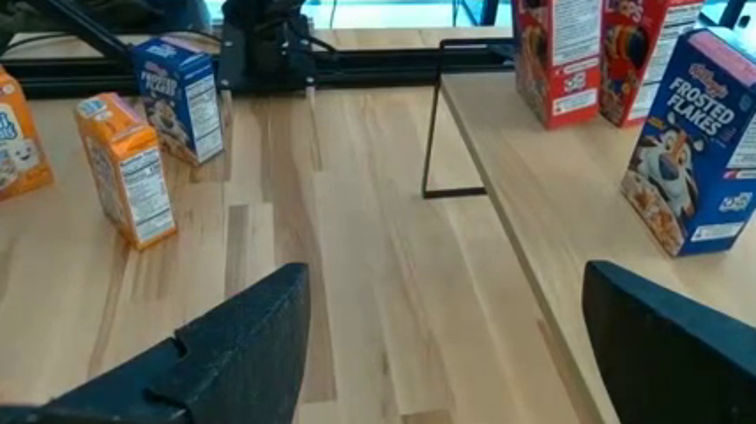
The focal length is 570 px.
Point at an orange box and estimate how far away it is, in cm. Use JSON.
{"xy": [119, 138], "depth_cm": 46.4}
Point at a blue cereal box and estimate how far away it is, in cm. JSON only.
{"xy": [735, 99], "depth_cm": 30.4}
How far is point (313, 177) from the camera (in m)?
0.634
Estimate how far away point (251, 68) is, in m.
0.749
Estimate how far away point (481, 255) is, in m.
0.561
